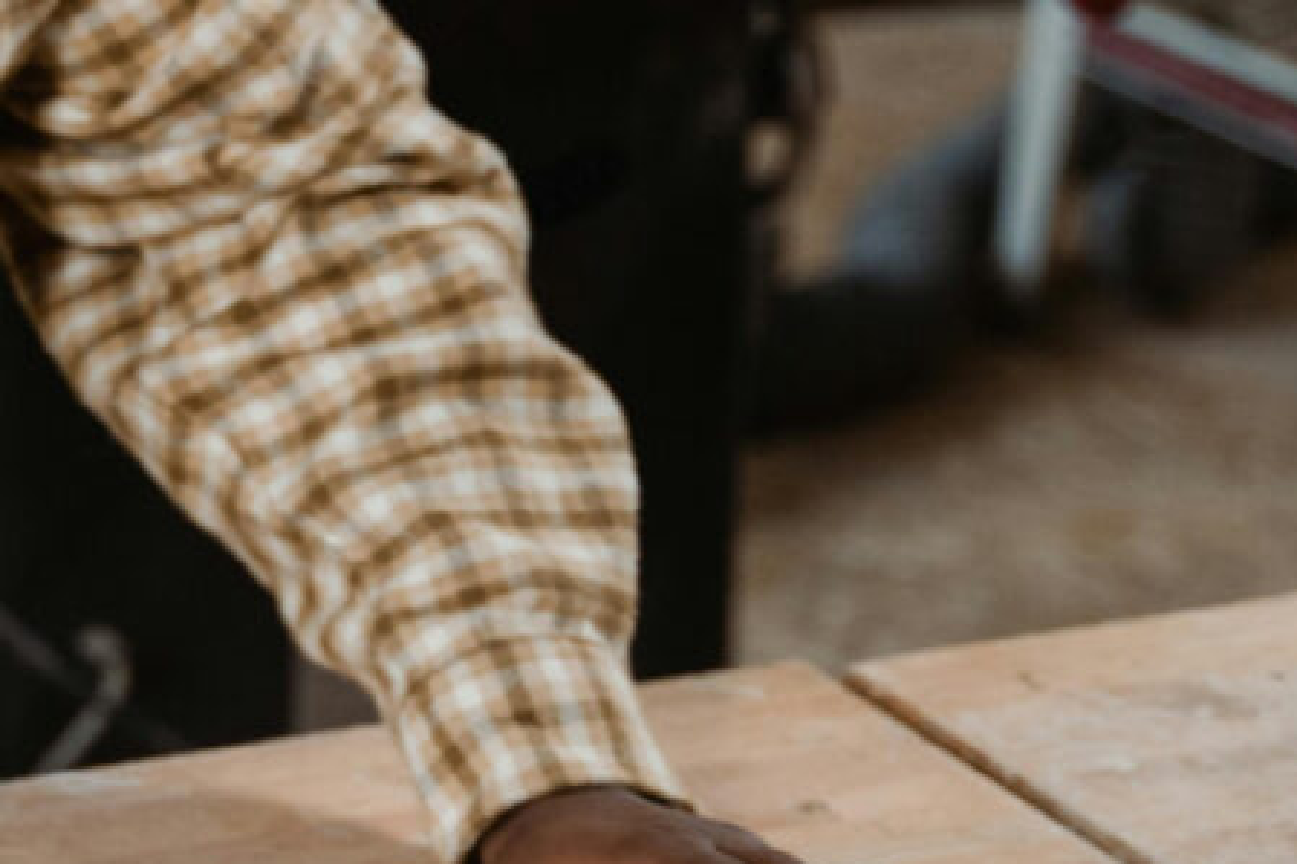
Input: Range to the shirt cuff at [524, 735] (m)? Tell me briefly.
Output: Maybe 1.57 meters.
